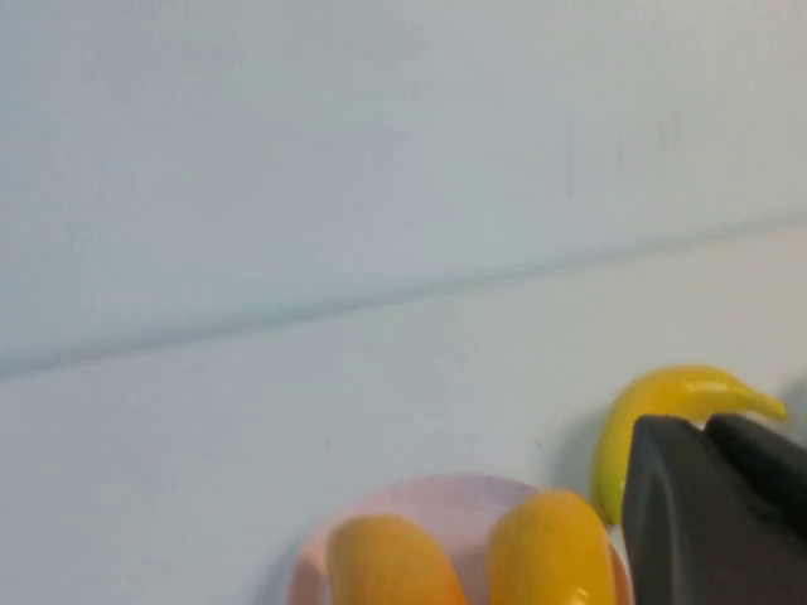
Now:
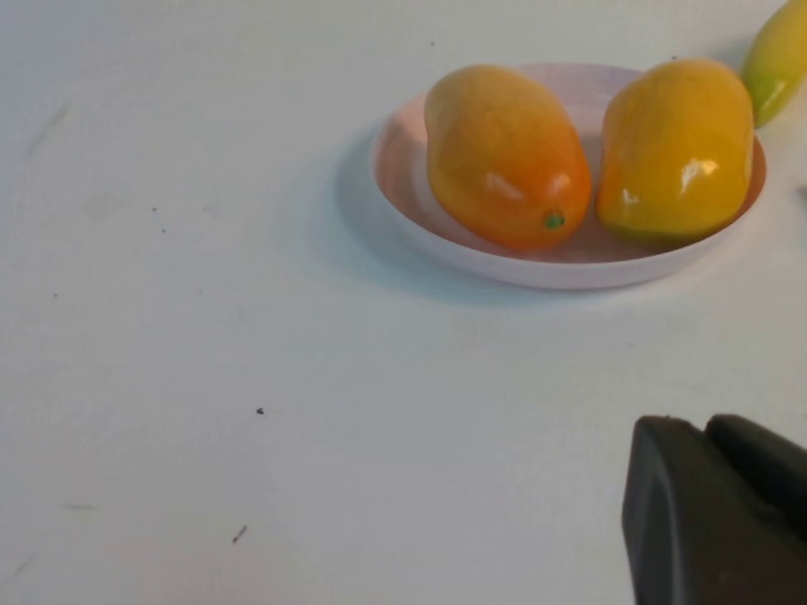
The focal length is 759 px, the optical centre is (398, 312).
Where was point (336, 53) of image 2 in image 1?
[243, 466]
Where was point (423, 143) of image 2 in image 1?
[327, 583]
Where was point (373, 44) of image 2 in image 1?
[277, 452]
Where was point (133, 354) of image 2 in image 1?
out of view
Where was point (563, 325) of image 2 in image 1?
out of view
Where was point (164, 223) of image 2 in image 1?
out of view
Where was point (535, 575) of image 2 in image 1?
out of view
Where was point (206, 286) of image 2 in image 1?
out of view
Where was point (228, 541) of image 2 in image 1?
out of view
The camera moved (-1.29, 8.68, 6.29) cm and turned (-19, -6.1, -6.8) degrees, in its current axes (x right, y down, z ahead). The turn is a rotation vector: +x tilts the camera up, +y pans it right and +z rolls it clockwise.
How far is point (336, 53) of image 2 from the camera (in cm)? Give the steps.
Same point in image 1: (243, 466)
Lens distortion: small
With the camera's turn undone = (243, 466) rotated by (19, 6.1, 6.8) degrees = (325, 197)
Shift in y = 197 - 53 = 144 px
Pixels from centre = 197 - 312 = -115 px
Depth = (focal length * move down - pixels from centre * move ahead) / shift = (759 * 8.68 - (-115) * 6.29) / 144 = (6588.12 - (-723.35)) / 144 = 7311.47 / 144 = 50.8 cm
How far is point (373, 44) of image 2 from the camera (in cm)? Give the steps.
Same point in image 1: (277, 452)
Lens distortion: small
With the camera's turn undone = (277, 452) rotated by (19, 6.1, 6.8) degrees = (359, 188)
Shift in y = 188 - 44 = 144 px
Pixels from centre = 188 - 312 = -124 px
Depth = (focal length * move down - pixels from centre * move ahead) / shift = (759 * 8.68 - (-124) * 6.29) / 144 = (6588.12 - (-779.96)) / 144 = 7368.08 / 144 = 51.2 cm
